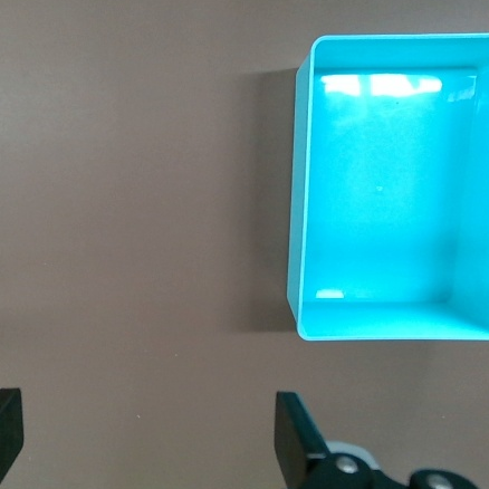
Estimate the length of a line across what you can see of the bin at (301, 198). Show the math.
Physical size ≈ 31.6 cm
Edges: (410, 35), (410, 339)
Size in the image = 339 - 35 = 304 px
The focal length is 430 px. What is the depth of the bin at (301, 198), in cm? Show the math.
Depth = focal length × physical size / size in the image = 430 × 31.6 / 304 = 44.7 cm
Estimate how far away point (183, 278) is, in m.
0.577
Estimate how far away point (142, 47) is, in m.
0.519
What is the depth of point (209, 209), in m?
0.557
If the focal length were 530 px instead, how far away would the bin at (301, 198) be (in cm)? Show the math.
Depth = focal length × physical size / size in the image = 530 × 31.6 / 304 = 55.1 cm
